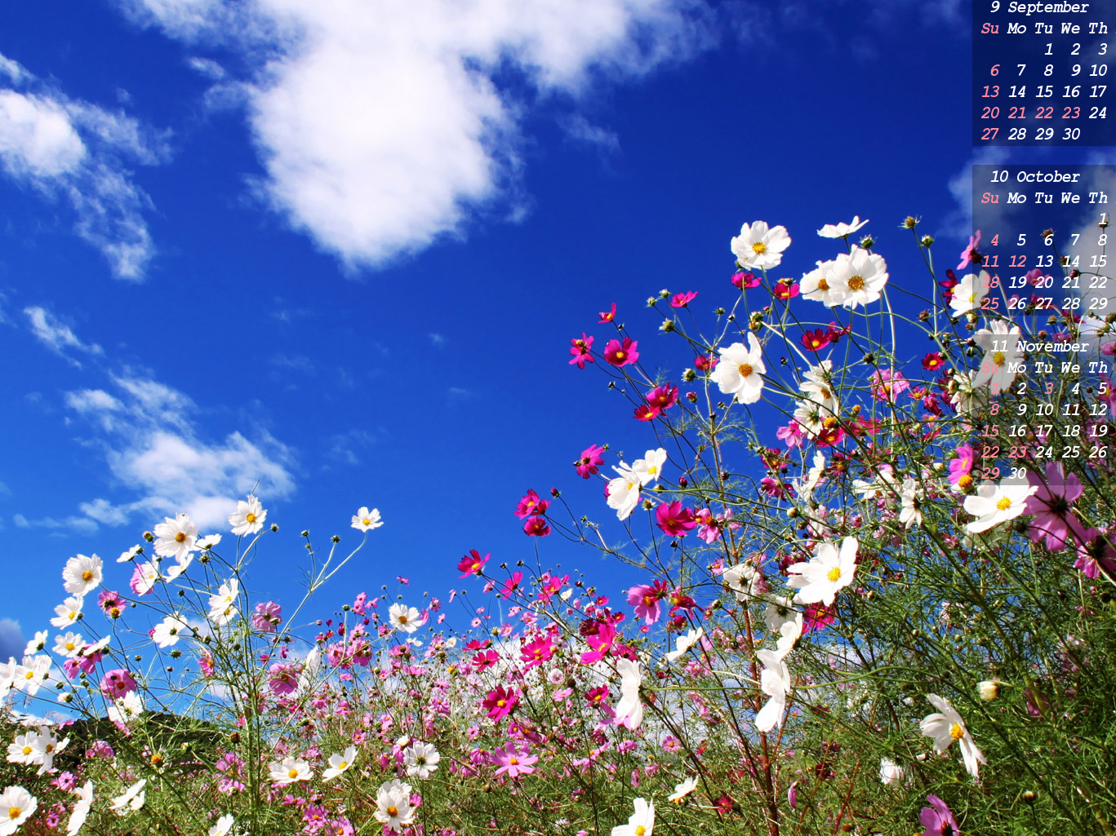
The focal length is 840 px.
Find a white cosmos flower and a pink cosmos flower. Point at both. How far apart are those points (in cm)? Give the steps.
White cosmos flower: pixel (951, 733), depth ≈ 62.6 cm
Pink cosmos flower: pixel (1054, 507), depth ≈ 69.2 cm
Gap in the image plane ≈ 20.0 cm
Depth gap = 69.2 − 62.6 = 6.6 cm
Distance = √(gap in the image plane² + depth gap²) = √(20.0² + 6.6²) = 21.1 cm
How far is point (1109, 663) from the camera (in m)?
0.763
